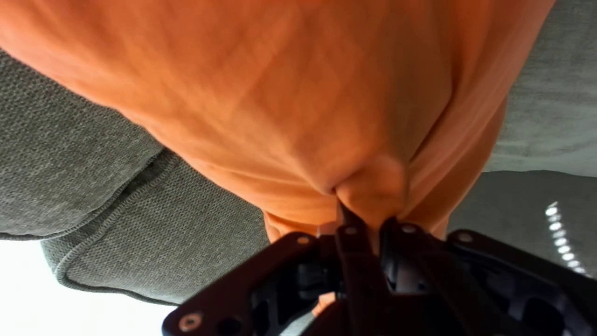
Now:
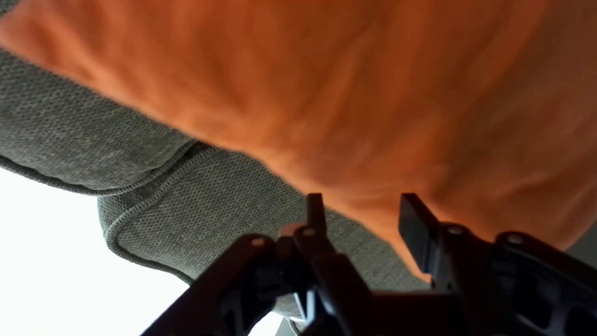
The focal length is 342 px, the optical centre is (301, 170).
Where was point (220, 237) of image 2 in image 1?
[164, 257]
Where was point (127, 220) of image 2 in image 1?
[74, 257]
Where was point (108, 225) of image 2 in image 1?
[56, 263]
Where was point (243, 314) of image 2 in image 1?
on the gripper
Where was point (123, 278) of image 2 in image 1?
[65, 301]
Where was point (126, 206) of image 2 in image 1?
[71, 244]
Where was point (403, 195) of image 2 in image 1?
moved
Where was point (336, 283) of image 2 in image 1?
on the gripper
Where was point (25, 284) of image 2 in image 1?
out of view
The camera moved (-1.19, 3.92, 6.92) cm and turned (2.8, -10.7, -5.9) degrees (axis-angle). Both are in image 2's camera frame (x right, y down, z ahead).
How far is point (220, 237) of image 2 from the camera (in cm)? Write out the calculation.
Same point in image 1: (164, 257)
Lens distortion: small
Corrected for the turn = (164, 257) rotated by (-2.8, 10.7, 5.9) degrees = (224, 259)
Shift in y = 259 − 237 = 22 px
Pixels from centre = 259 − 170 = 89 px
Depth = (focal length × move down − pixels from centre × move ahead) ÷ shift = (342 × 3.92 − 89 × 6.92) ÷ 22 = (1340.64 − 615.88) ÷ 22 = 724.76 ÷ 22 = 32.9 cm
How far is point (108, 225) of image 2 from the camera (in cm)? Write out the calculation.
Same point in image 1: (56, 263)
Lens distortion: small
Corrected for the turn = (56, 263) rotated by (-2.8, 10.7, 5.9) degrees = (132, 250)
Shift in y = 250 − 225 = 25 px
Pixels from centre = 250 − 170 = 80 px
Depth = (focal length × move down − pixels from centre × move ahead) ÷ shift = (342 × 3.92 − 80 × 6.92) ÷ 25 = (1340.64 − 553.6) ÷ 25 = 787.04 ÷ 25 = 31.5 cm
